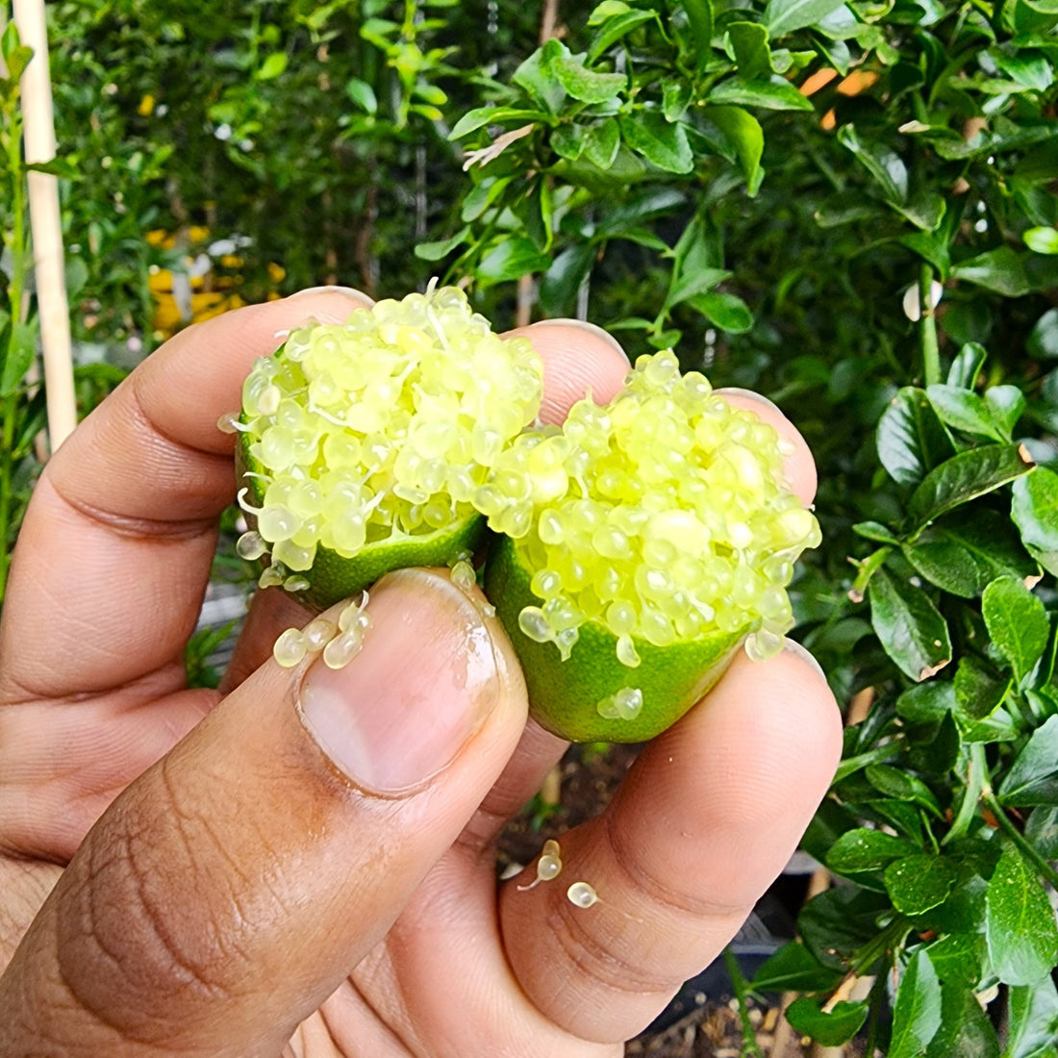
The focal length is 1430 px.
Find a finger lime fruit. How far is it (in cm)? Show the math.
Pixel: (642, 551)
Endpoints: (571, 739), (705, 380)
Size in pixels = sqrt((705 - 571)^2 + (739 - 380)^2) = 383 px
Actual size ≈ 3.2 cm
Depth = focal length * actual size / size in pixels = 1430 * 3.2 / 383 = 11.9 cm
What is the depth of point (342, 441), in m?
0.119
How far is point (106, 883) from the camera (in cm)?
11.5
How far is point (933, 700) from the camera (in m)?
0.132
